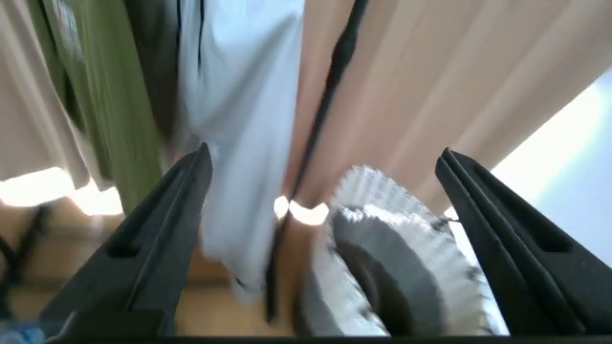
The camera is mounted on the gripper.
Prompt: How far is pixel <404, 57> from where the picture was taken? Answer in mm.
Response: 776 mm

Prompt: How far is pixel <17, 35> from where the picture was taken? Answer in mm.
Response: 631 mm

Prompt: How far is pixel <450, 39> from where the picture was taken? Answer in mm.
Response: 765 mm

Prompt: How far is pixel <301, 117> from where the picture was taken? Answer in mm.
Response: 868 mm

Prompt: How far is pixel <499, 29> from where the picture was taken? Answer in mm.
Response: 764 mm

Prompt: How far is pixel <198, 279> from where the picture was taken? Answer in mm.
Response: 942 mm

